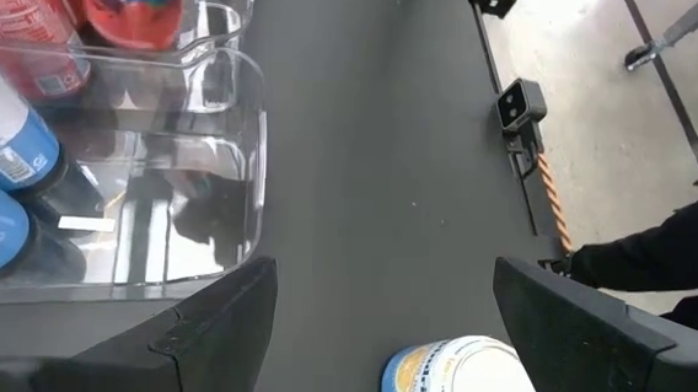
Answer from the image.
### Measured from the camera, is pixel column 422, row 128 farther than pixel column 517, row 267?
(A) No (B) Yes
(B) Yes

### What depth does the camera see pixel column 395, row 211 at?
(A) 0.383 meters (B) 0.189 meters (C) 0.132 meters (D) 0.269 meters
(A) 0.383 meters

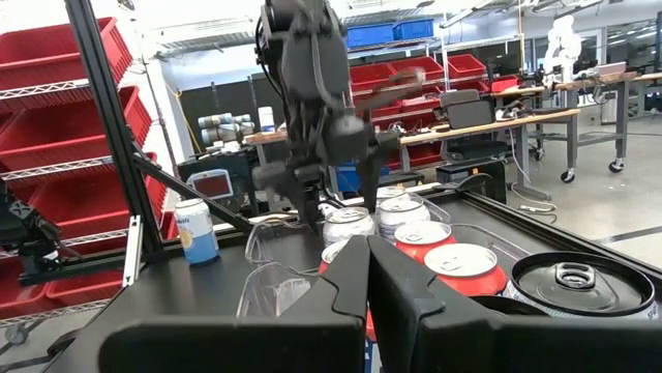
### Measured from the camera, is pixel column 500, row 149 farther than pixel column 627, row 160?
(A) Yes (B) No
(B) No

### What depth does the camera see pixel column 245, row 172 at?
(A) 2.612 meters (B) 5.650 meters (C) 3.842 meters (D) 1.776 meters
(A) 2.612 meters

